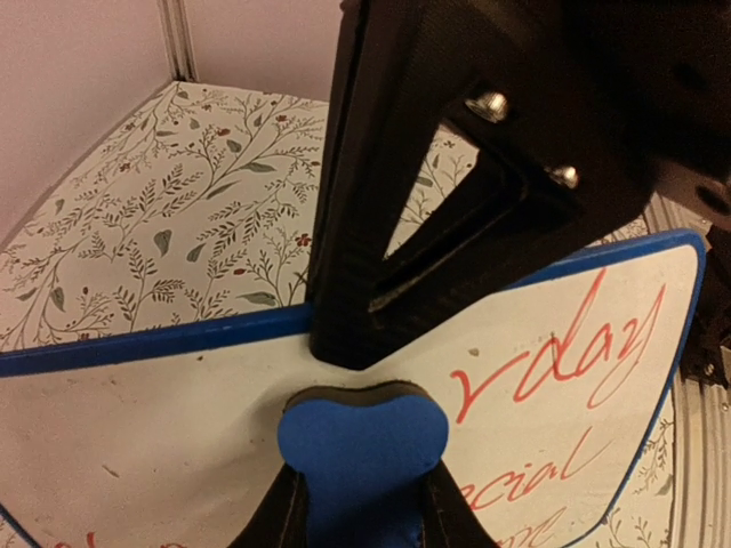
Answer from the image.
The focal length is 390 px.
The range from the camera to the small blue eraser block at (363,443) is 78 mm.
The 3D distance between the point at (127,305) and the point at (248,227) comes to 131 mm.
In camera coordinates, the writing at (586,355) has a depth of 114 mm.
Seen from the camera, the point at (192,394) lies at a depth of 84 mm.
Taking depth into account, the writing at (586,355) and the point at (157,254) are 339 mm apart.
